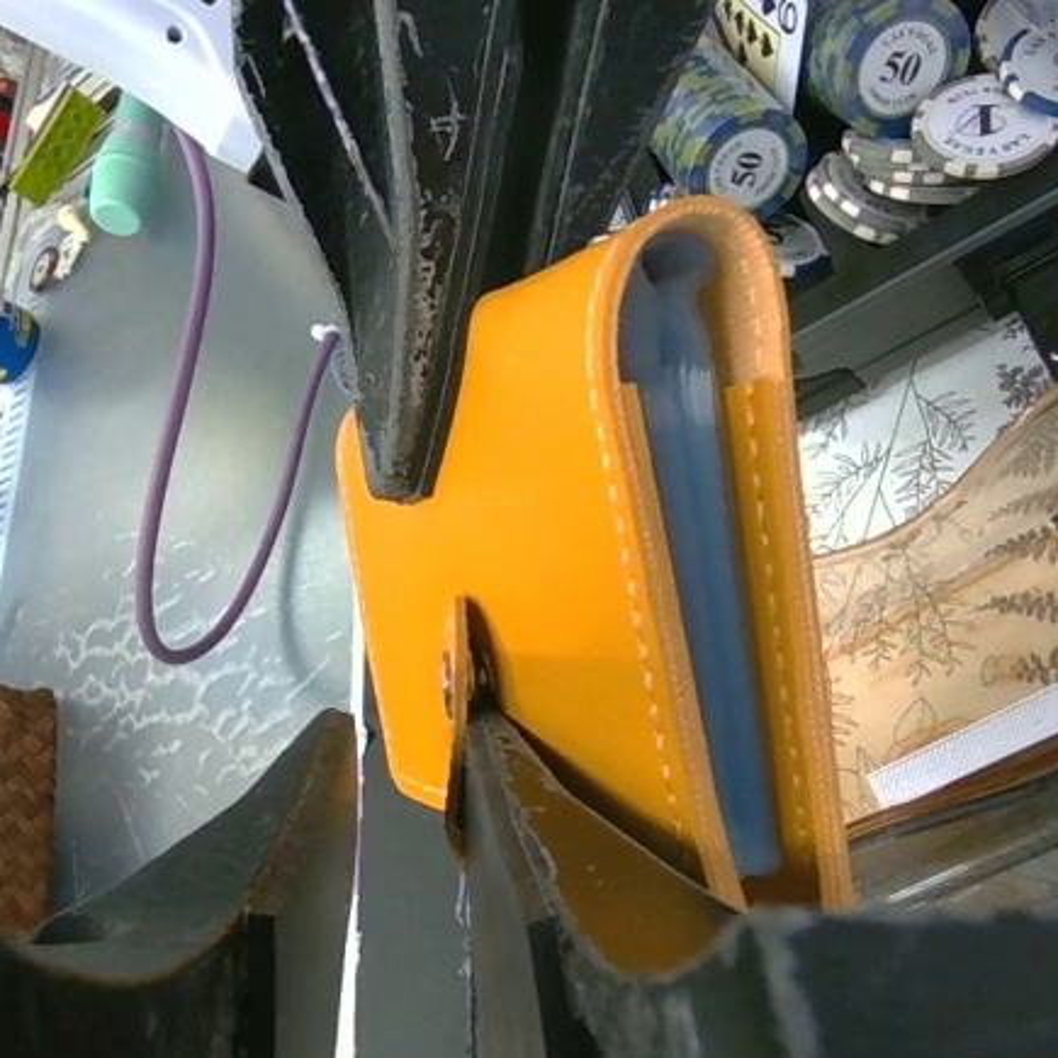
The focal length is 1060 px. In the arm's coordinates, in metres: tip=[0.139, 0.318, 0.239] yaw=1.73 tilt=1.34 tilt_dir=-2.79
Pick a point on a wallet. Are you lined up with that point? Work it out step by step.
Wallet: pixel (606, 521)
Going straight down, the gripper lands at: (900, 891)
Gap right in the picture ≈ 0.045 m, ignoring height (the point only appears left of the landing spot because of the viewpoint)
Gap up in the picture ≈ 0.009 m
Picture right, in the arm's axes = (cos(yaw), sin(yaw)) = (cos(1.73), sin(1.73)) = (-0.159, 0.987)
Picture up, in the arm's axes = (-sin(yaw), cos(yaw)) = (-0.987, -0.159)
Move = gap right · picture right + gap up · picture up = 0.045 · (-0.159, 0.987) + 0.009 · (-0.987, -0.159) = (-0.016, 0.043) m
New position = tip + move = (0.139, 0.318) + (-0.016, 0.043) = (0.123, 0.361) m
Distance to move = √((-0.016)² + 0.043²) = 0.046 m
Lined up (within 0.02 m)? 0.046 ≥ 0.02, so no
